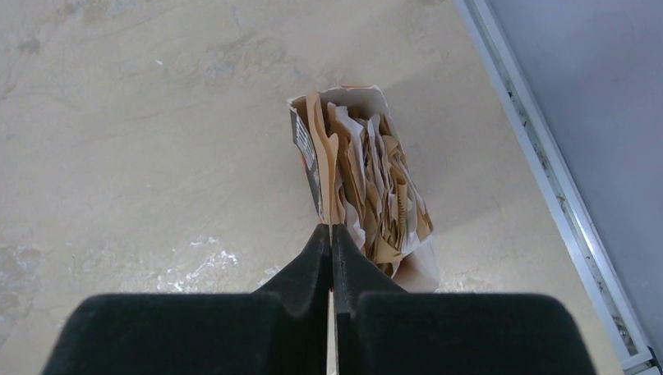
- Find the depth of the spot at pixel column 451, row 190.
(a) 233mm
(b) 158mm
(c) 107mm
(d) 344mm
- d
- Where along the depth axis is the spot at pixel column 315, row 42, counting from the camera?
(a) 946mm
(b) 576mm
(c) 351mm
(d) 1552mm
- c
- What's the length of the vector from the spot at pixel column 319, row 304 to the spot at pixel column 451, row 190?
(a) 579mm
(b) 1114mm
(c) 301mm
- c
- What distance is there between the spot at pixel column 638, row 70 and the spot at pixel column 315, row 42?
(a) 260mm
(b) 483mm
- a
